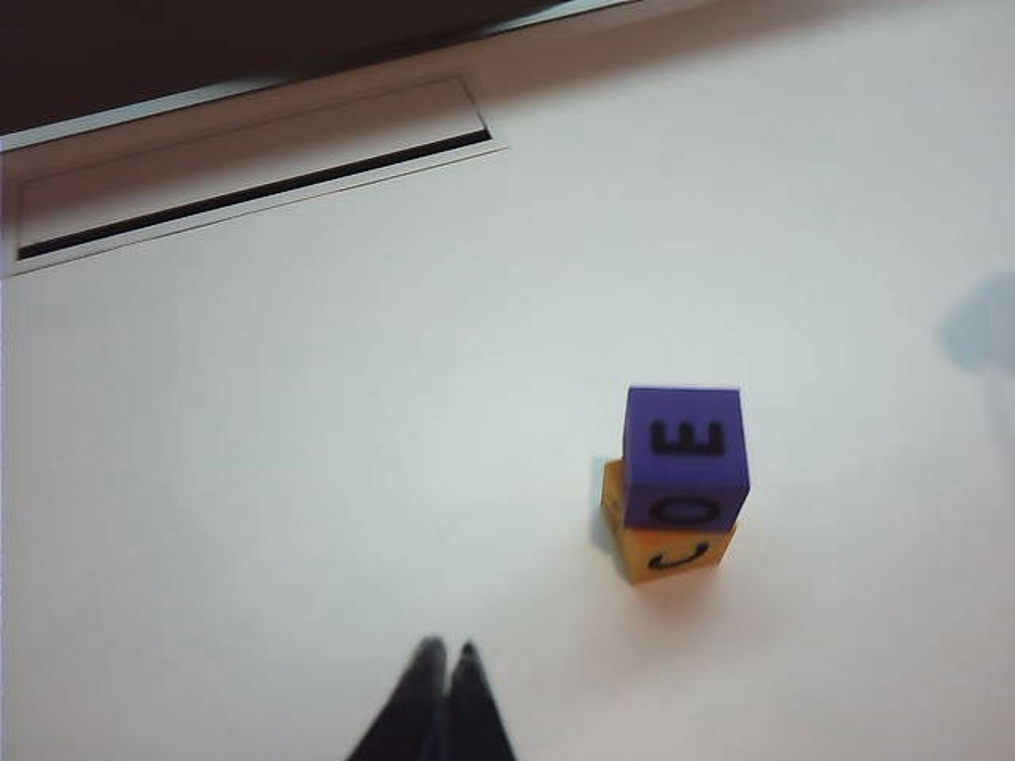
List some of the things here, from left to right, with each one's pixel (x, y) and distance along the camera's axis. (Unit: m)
- orange letter cube: [646, 554]; 0.347 m
- purple letter cube: [685, 457]; 0.312 m

